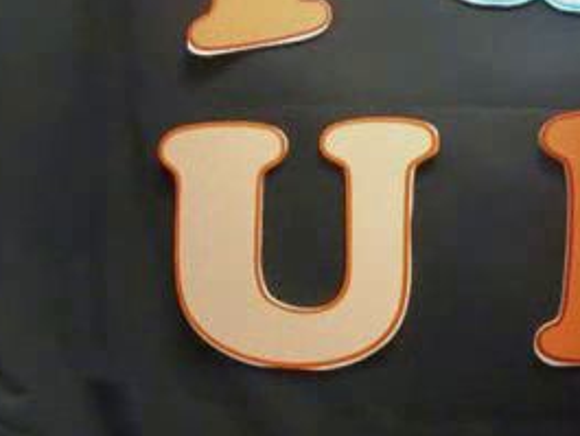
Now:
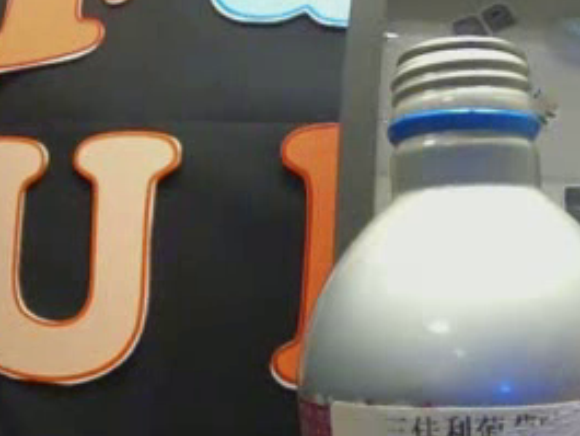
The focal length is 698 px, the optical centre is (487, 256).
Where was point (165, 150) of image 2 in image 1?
[421, 136]
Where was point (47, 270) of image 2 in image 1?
[294, 257]
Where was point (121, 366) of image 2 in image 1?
[381, 351]
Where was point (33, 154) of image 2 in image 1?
[270, 139]
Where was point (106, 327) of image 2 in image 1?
[364, 313]
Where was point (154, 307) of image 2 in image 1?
[416, 293]
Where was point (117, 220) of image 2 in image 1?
[372, 206]
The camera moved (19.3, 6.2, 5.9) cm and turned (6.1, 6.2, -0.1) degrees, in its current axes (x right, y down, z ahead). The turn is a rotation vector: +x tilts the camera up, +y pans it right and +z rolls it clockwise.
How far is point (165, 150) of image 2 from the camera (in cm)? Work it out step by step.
Match in image 1: (421, 136)
Lens distortion: too large to triangulate
Depth ≈ 69.5 cm
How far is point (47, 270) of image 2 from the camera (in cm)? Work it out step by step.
Match in image 1: (294, 257)
Lens distortion: too large to triangulate
Depth ≈ 66.5 cm
